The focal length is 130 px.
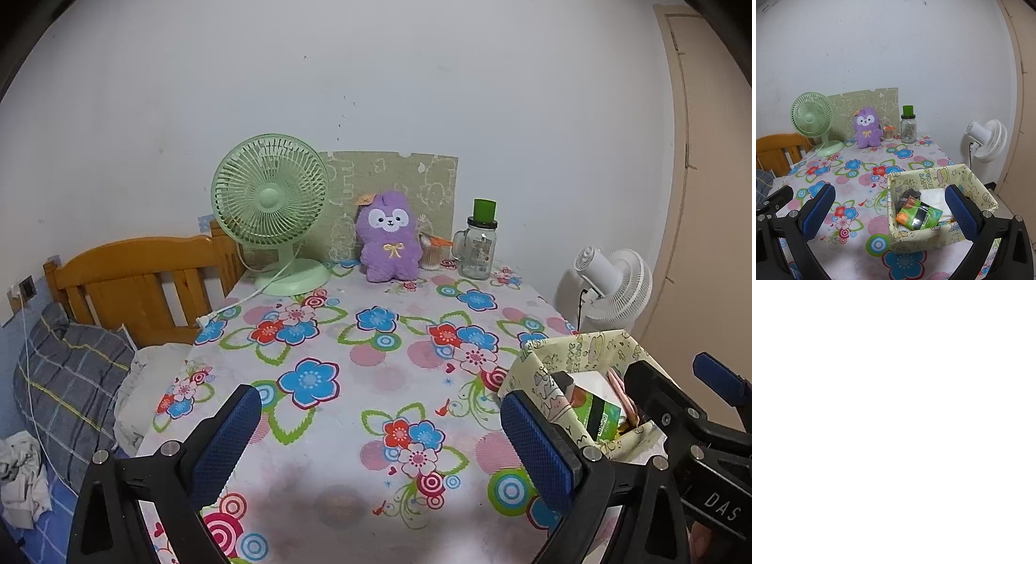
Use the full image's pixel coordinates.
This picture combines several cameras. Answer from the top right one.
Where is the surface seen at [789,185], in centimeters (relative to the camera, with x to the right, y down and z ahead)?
(-41.2, 17.0, 36.9)

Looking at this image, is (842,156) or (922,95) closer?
(842,156)

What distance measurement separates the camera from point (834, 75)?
62.8 centimetres

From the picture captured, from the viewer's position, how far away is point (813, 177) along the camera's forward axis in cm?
43.0

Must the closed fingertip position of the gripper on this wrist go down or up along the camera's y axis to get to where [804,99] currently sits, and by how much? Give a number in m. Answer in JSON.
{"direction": "up", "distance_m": 0.225}

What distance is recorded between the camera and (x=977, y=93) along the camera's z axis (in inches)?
29.71

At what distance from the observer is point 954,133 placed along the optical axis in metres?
0.839

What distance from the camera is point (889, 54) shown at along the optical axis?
62.5 centimetres

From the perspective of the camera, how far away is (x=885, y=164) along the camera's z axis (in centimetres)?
50.5

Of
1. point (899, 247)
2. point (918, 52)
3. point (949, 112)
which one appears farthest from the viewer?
point (949, 112)

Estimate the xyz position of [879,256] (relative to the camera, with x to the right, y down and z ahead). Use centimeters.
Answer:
(-2.9, 22.4, 18.1)

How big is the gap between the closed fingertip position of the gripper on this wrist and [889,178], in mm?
145

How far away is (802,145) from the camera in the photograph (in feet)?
2.390

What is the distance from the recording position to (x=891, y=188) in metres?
0.250

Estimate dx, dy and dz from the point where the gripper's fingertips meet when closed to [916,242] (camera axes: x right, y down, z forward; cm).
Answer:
(3.6, 10.0, 1.9)

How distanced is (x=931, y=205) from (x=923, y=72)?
0.688 meters

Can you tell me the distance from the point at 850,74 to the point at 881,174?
56.2cm

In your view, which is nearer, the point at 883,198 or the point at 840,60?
the point at 883,198

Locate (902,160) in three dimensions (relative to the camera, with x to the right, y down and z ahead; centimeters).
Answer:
(2.7, 8.2, 52.1)

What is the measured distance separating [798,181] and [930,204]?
478mm

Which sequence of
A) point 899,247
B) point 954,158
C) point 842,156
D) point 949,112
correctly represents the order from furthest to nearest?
point 954,158 → point 949,112 → point 842,156 → point 899,247

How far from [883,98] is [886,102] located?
30mm

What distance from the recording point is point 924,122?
791 mm

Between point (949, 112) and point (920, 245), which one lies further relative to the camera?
point (949, 112)

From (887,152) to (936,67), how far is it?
0.569 m

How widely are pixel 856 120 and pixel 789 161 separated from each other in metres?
0.650

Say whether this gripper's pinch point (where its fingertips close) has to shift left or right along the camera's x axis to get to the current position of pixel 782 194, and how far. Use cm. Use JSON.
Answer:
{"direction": "left", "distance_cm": 11.7}
